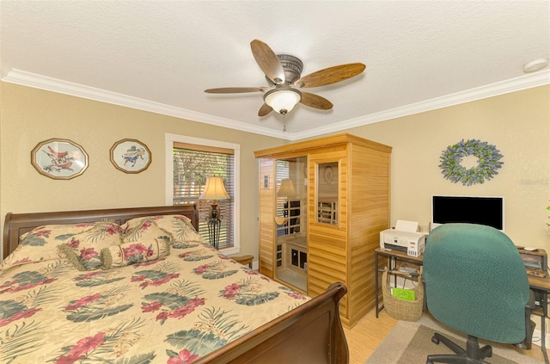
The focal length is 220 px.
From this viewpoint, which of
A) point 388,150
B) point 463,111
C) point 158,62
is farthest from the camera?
point 388,150

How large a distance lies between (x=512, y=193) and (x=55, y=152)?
15.4ft

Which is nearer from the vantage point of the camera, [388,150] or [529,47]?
[529,47]

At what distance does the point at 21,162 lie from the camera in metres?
2.14

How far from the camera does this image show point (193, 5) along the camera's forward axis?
51.0 inches

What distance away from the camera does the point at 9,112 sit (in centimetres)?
209

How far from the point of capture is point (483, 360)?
5.79 feet

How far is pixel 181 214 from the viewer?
2.95 m

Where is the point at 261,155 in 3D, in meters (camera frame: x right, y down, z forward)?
(-0.21, -0.43, 3.55)

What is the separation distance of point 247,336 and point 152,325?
1.71 ft

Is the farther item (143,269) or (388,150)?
(388,150)

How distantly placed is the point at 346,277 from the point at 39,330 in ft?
7.84

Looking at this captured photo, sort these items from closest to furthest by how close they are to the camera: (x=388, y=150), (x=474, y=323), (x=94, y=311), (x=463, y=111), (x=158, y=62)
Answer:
(x=94, y=311)
(x=474, y=323)
(x=158, y=62)
(x=463, y=111)
(x=388, y=150)

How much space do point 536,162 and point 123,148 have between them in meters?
4.38

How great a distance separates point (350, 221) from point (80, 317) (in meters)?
2.24

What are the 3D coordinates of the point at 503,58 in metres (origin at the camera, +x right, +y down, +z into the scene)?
(1.88, -1.02, 1.81)

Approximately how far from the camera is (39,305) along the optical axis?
124 centimetres

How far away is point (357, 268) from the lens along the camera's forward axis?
2.54 meters

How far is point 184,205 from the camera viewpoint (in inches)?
119

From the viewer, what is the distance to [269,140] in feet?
13.5

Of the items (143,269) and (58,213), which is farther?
(58,213)

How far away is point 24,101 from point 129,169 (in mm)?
1071

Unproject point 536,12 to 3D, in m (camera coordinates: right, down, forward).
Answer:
(1.60, -1.03, 1.34)
